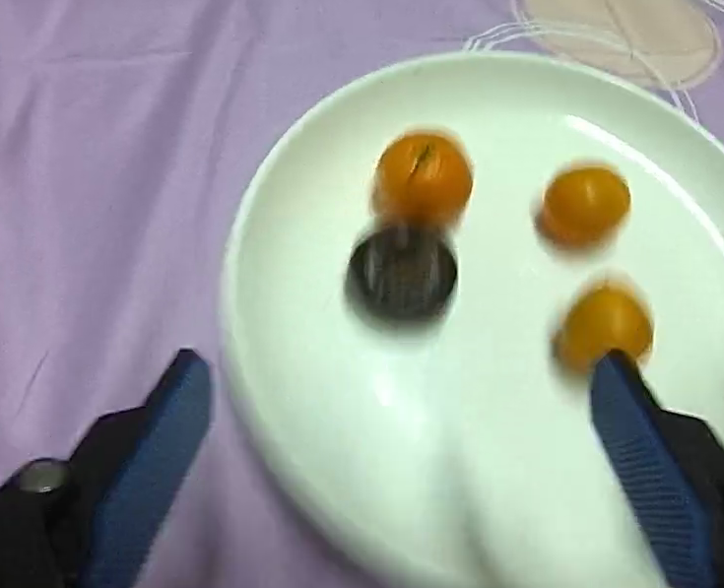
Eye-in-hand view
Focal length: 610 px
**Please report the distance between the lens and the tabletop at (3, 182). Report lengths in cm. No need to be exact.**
~26 cm.

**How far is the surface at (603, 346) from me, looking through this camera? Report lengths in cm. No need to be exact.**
~21 cm.

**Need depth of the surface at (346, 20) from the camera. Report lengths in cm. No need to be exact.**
~34 cm.

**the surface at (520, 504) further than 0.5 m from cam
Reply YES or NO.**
NO.

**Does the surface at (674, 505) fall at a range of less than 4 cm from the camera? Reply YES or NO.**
NO.

